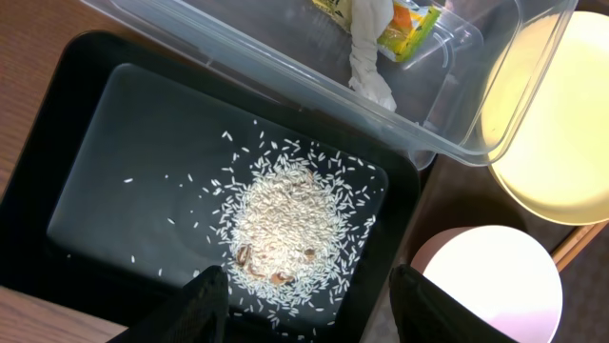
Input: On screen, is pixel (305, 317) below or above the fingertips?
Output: Pixel (305, 317) appears below the fingertips in the photo.
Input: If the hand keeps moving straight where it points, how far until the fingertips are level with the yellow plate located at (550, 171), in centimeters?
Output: 18.7 cm or so.
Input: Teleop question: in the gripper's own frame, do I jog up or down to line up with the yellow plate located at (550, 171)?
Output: Move the gripper down.
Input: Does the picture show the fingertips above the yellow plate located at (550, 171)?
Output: No.
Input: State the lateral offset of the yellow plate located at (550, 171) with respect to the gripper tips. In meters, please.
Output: Approximately 0.227 m right.
